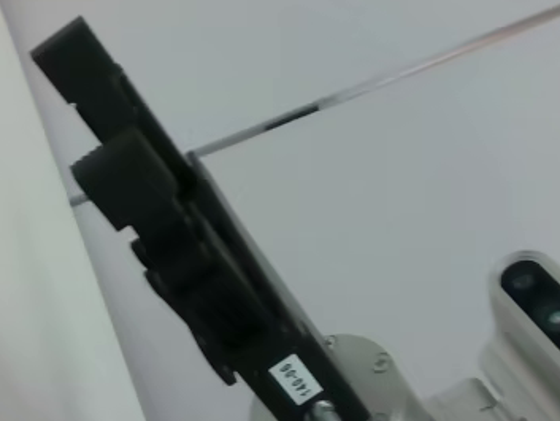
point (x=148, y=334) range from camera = 68.8 cm
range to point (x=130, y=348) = 68.6 cm
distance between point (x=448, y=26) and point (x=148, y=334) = 30.2 cm
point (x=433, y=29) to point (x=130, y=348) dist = 31.0 cm
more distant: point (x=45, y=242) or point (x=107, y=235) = Point (x=107, y=235)
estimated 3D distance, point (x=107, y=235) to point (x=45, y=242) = 11.8 cm
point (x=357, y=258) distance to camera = 68.1 cm
